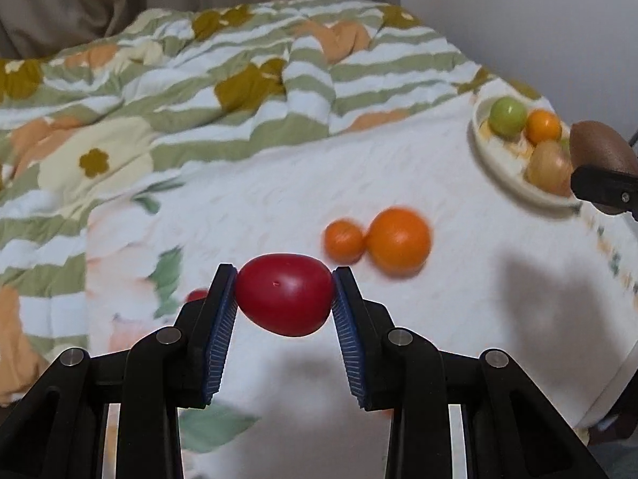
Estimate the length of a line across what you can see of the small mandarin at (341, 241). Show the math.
Actual span ≈ 3.6 cm
Edge pixels: (322, 241), (364, 241)
Span in pixels = 364 - 322 = 42 px
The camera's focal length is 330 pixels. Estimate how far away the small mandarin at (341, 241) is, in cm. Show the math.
Distance = focal length * actual span / span in pixels = 330 * 3.6 / 42 = 28.3 cm
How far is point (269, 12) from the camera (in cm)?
100.4
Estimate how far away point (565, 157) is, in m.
0.263
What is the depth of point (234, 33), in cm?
94.7
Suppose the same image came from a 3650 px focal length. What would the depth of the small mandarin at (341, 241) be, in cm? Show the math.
Distance = focal length * actual span / span in pixels = 3650 * 3.6 / 42 = 312.9 cm
